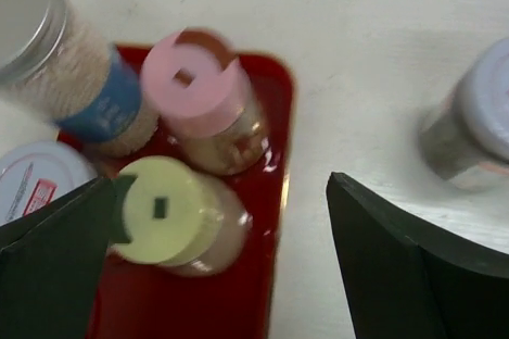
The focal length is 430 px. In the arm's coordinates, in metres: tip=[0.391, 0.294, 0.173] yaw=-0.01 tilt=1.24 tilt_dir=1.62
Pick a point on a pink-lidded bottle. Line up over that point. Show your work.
Pink-lidded bottle: pixel (194, 82)
Spot straight below the gripper: (263, 234)
Offset right in the picture ≈ -0.019 m
Offset up in the picture ≈ 0.058 m
Picture right, in the arm's axes = (cos(yaw), sin(yaw)) = (cos(-0.01), sin(-0.01)) = (1.000, -0.010)
Picture up, in the arm's axes = (-sin(yaw), cos(yaw)) = (0.010, 1.000)
Move = offset right × picture right + offset up × picture up = -0.019 × (1.000, -0.010) + 0.058 × (0.010, 1.000) = (-0.018, 0.058) m
Target = tip + move = (0.391, 0.294) + (-0.018, 0.058) = (0.373, 0.352) m
Distance to move = √((-0.018)² + 0.058²) = 0.061 m
Already lined up (within 0.02 m)? 0.061 ≥ 0.02, so no
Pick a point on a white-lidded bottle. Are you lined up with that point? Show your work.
White-lidded bottle: pixel (506, 123)
Spot straight below the gripper: (263, 234)
Offset right in the picture ≈ 0.121 m
Offset up in the picture ≈ 0.034 m
Picture right, in the arm's axes = (cos(yaw), sin(yaw)) = (cos(-0.01), sin(-0.01)) = (1.000, -0.010)
Picture up, in the arm's axes = (-sin(yaw), cos(yaw)) = (0.010, 1.000)
Move = offset right × picture right + offset up × picture up = 0.121 × (1.000, -0.010) + 0.034 × (0.010, 1.000) = (0.121, 0.033) m
Target = tip + move = (0.391, 0.294) + (0.121, 0.033) = (0.512, 0.327) m
Distance to move = √(0.121² + 0.033²) = 0.125 m
Lined up (within 0.02 m)? 0.125 ≥ 0.02, so no
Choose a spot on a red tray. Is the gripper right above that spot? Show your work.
Red tray: pixel (163, 329)
Spot straight below the gripper: (263, 234)
Offset right in the picture ≈ -0.067 m
Offset up in the picture ≈ -0.059 m
Picture right, in the arm's axes = (cos(yaw), sin(yaw)) = (cos(-0.01), sin(-0.01)) = (1.000, -0.010)
Picture up, in the arm's axes = (-sin(yaw), cos(yaw)) = (0.010, 1.000)
Move = offset right × picture right + offset up × picture up = -0.067 × (1.000, -0.010) + (-0.059) × (0.010, 1.000) = (-0.068, -0.058) m
Target = tip + move = (0.391, 0.294) + (-0.068, -0.058) = (0.323, 0.236) m
Distance to move = √((-0.068)² + (-0.058)²) = 0.089 m
Lined up (within 0.02 m)? 0.089 ≥ 0.02, so no
